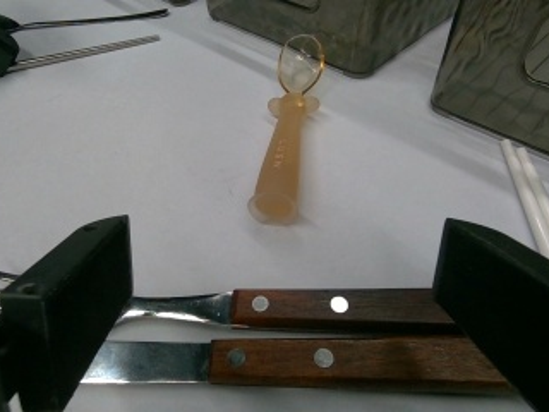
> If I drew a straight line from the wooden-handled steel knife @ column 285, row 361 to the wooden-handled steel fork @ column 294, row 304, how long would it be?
Roughly 1.9 centimetres
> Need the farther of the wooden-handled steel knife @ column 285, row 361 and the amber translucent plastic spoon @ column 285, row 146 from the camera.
The amber translucent plastic spoon
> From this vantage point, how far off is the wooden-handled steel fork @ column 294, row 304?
Roughly 12.8 centimetres
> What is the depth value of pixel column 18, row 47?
Roughly 25.2 centimetres
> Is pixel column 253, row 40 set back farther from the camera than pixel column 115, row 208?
Yes
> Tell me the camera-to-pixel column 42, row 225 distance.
Roughly 16.6 centimetres
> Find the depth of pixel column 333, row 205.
Roughly 16.6 centimetres
